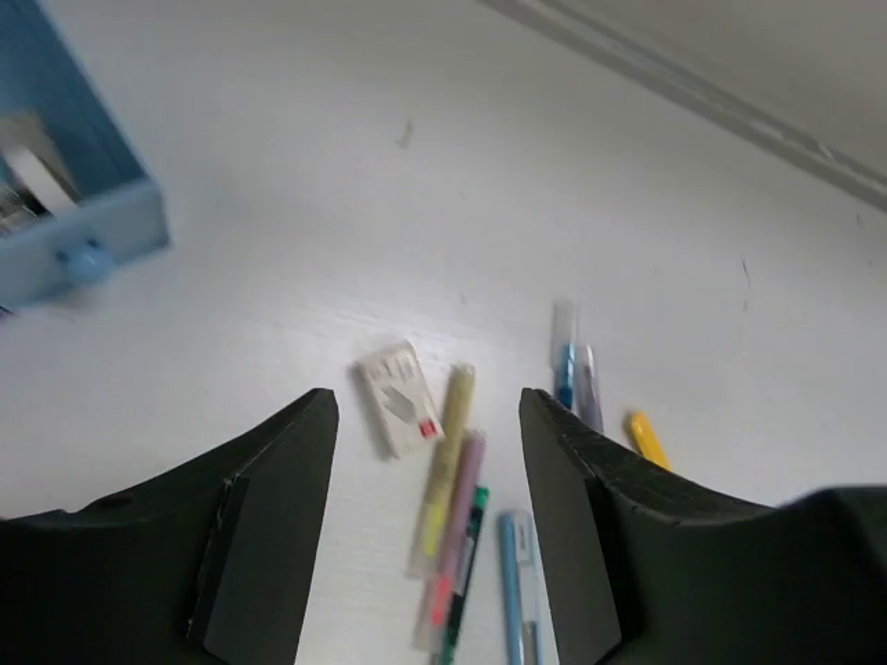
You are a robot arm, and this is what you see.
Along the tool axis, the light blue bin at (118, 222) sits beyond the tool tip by 89 mm.
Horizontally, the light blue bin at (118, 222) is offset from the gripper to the left.
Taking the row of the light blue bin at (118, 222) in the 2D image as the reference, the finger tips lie below it.
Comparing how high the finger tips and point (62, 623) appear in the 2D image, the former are higher.
